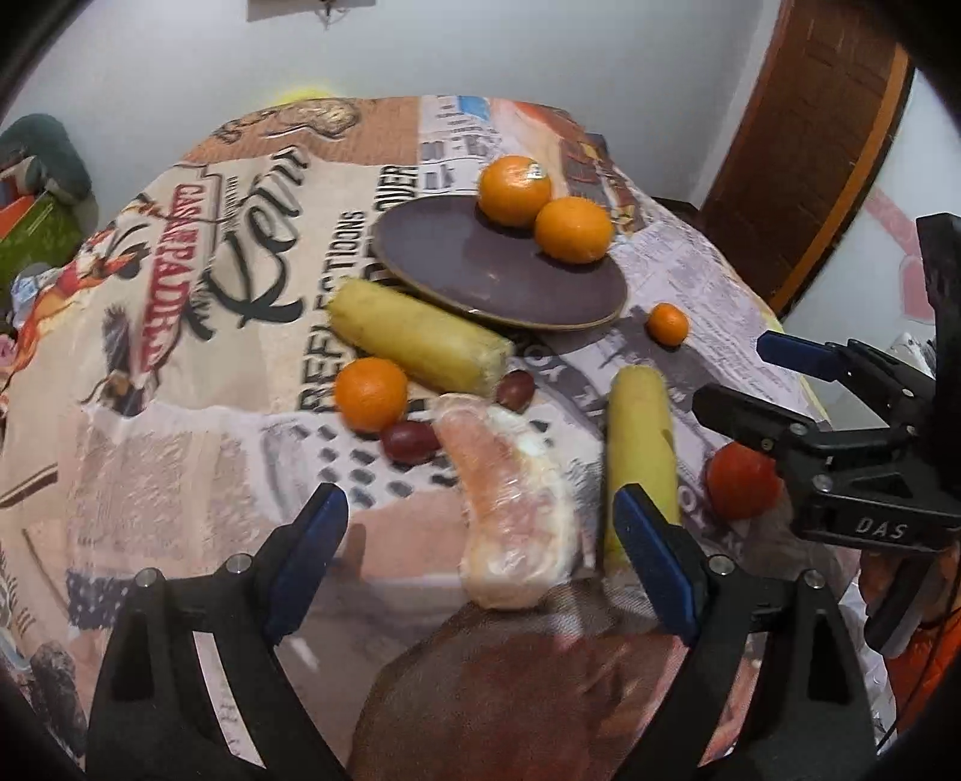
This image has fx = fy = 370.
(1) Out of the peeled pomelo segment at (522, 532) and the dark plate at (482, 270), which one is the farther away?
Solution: I think the dark plate.
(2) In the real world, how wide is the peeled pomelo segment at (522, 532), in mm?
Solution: Maybe 44 mm.
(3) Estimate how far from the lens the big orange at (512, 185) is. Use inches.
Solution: It's 10.8 in away.
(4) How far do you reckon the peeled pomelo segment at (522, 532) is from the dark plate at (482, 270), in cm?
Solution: That's roughly 18.9 cm.
